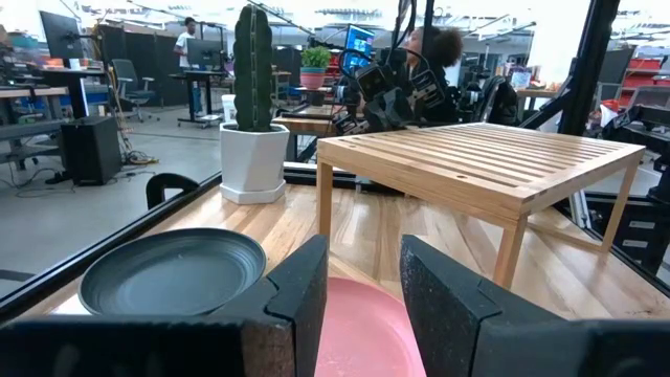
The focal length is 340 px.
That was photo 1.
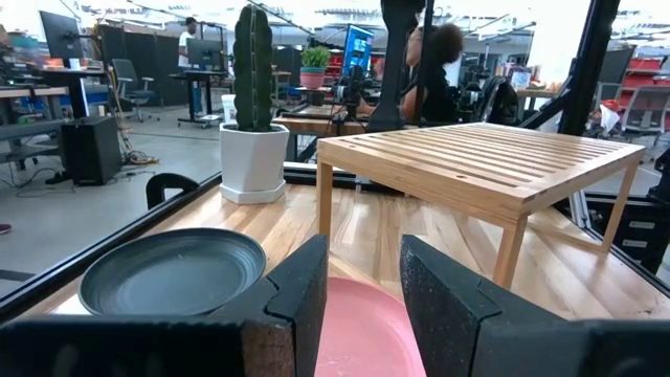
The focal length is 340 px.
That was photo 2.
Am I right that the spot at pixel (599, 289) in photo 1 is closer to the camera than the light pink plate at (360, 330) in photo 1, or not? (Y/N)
N
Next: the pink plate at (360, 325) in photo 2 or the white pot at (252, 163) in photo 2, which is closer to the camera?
the pink plate
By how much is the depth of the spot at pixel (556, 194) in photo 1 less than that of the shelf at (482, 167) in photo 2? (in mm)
45mm
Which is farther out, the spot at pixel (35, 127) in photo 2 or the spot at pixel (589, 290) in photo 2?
the spot at pixel (35, 127) in photo 2
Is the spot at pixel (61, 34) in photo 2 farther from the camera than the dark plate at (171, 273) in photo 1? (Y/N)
Y
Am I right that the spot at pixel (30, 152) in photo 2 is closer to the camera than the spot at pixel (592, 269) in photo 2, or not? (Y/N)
N
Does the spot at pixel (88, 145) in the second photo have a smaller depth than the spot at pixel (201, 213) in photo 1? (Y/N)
N
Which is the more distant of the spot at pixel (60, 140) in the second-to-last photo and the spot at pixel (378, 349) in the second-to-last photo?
the spot at pixel (60, 140) in the second-to-last photo
